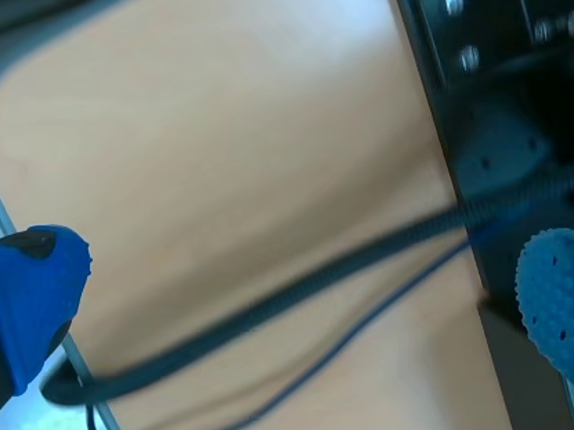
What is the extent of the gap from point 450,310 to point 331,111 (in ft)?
0.47

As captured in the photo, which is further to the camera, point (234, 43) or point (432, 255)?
point (432, 255)

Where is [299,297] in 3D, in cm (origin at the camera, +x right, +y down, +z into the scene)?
(0.6, 4.5, 29.6)

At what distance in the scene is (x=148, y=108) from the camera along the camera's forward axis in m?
0.28

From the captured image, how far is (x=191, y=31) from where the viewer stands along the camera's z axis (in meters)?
0.28

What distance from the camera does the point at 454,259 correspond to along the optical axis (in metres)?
0.34

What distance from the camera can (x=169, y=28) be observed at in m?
0.28

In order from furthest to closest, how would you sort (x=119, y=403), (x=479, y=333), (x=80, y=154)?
1. (x=479, y=333)
2. (x=119, y=403)
3. (x=80, y=154)

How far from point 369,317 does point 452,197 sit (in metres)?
0.09

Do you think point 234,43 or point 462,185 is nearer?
point 234,43

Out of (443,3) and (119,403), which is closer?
(443,3)

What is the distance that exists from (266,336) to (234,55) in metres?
0.16

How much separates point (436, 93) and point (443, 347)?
0.516 ft

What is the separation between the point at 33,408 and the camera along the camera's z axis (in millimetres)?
1078

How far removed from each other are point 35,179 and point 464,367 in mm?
282

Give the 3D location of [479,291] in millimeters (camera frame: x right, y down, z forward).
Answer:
(119, 47, 342)

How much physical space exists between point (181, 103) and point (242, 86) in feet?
0.11

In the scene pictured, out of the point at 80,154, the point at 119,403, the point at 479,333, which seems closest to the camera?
the point at 80,154

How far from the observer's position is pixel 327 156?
0.31 meters

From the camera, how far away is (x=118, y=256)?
0.970ft

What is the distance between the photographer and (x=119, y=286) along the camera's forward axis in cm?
29.9

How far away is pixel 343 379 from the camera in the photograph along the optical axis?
1.110 ft

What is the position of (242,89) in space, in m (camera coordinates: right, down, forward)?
(-0.024, -0.067, 0.292)
